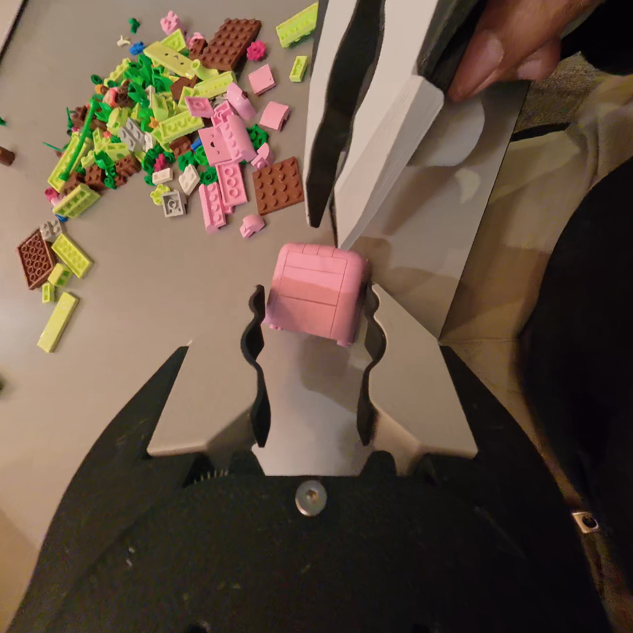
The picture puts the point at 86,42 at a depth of 259 millimetres.
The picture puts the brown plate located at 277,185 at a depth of 176 millimetres.
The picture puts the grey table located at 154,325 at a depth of 191 millimetres.
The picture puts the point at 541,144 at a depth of 228 millimetres.
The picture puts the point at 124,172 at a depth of 212 millimetres.
